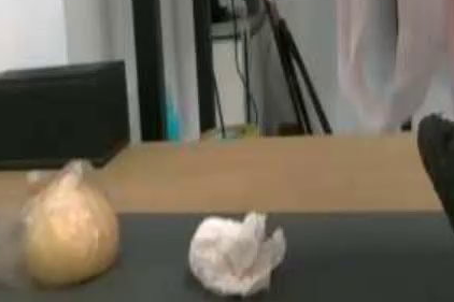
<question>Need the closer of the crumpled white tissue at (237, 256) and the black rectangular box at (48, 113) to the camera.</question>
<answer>the crumpled white tissue</answer>
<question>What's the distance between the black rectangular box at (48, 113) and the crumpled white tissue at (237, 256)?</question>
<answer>380 mm</answer>
